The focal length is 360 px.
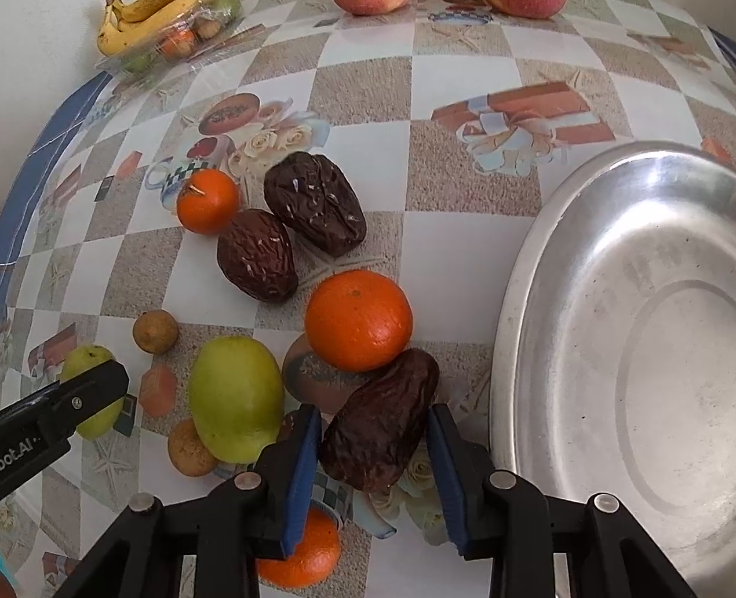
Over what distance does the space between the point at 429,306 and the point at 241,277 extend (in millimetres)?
81

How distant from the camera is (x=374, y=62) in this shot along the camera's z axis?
7.98 inches

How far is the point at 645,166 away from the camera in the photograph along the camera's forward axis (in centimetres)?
11.7

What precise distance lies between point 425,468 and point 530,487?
6.4 centimetres

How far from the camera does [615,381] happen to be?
12.0 centimetres

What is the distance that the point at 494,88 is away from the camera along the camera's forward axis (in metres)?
0.17

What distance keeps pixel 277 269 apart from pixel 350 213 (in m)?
0.04

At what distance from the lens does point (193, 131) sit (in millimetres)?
228

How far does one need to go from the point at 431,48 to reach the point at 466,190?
4.86 inches

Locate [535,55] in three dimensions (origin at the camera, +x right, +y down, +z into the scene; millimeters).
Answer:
(111, -166, 179)

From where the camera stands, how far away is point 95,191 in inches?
9.64

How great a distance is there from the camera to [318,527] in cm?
10.9

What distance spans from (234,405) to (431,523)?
8.9 centimetres

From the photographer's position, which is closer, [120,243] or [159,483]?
[159,483]

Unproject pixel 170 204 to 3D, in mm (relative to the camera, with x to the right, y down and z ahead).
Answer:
(-134, -66, 209)

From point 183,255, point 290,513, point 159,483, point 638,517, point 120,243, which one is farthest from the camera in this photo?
point 120,243

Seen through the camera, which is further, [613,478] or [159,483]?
[159,483]

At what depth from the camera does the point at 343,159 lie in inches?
7.25

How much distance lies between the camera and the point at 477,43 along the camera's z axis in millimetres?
193

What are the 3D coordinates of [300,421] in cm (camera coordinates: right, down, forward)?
(-2.1, 3.8, 10.4)

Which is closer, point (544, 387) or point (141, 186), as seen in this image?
point (544, 387)

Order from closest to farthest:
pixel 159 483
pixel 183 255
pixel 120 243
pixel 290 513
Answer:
pixel 290 513 < pixel 159 483 < pixel 183 255 < pixel 120 243

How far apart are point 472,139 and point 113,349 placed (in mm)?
243
